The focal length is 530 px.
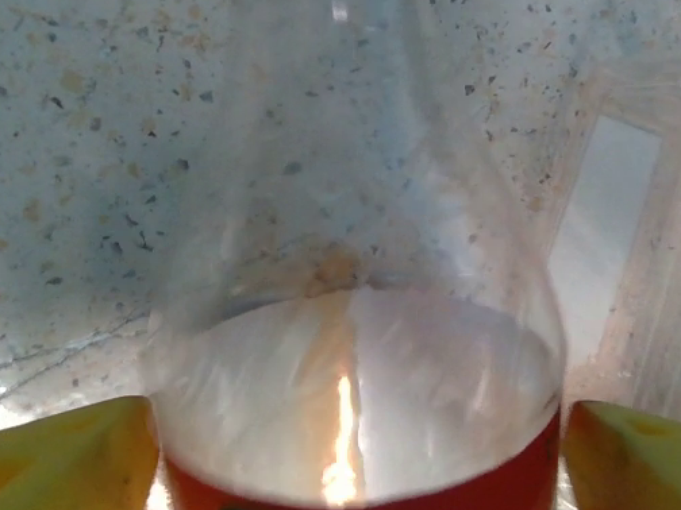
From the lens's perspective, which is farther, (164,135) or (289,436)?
(164,135)

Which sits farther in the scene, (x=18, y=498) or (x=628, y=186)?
(x=628, y=186)

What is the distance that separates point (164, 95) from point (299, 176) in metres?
0.033

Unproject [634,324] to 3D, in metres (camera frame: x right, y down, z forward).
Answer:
(0.097, 0.023, 0.171)

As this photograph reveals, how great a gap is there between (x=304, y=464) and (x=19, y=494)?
0.036 m

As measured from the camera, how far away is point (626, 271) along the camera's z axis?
0.164m

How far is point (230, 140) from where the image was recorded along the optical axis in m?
0.112

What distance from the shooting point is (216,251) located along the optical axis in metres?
0.117

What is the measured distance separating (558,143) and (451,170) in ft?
0.113

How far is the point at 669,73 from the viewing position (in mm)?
151

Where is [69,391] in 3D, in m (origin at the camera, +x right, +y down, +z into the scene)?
(-0.058, 0.029, 0.114)

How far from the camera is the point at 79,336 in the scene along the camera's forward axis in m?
0.112

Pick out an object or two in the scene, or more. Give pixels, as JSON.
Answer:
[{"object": "red-labelled bottle", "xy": [354, 316]}]

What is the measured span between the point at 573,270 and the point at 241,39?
0.114 meters

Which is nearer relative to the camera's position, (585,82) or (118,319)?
(118,319)

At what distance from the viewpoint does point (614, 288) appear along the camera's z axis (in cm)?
16.4

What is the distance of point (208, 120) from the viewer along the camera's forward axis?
0.361 feet

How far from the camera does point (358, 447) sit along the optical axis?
8.0 centimetres
